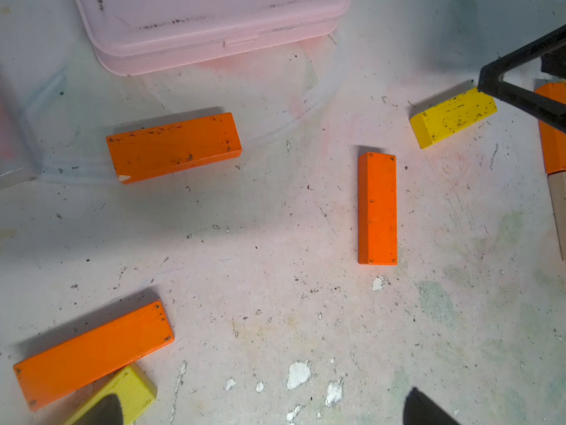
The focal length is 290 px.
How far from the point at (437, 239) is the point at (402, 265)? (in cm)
4.7 cm.

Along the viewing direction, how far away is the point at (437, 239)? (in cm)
27.9 cm.

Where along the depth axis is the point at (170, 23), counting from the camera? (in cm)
19.0 cm.

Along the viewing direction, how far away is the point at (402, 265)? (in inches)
10.3 in.

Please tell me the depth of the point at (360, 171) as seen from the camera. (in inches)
10.1 in.

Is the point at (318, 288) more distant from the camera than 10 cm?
Yep.

